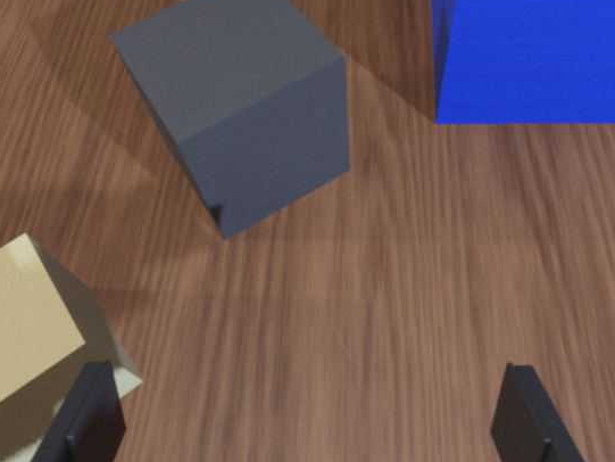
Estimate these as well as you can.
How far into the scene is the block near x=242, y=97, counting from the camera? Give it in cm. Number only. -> 17.1
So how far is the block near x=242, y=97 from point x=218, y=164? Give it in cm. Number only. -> 2.5
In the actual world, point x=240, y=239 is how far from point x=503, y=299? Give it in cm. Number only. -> 10.6
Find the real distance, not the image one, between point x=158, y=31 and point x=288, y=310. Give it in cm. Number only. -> 11.3
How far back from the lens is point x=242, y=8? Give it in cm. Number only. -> 19.3
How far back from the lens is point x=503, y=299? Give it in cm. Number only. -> 19.2
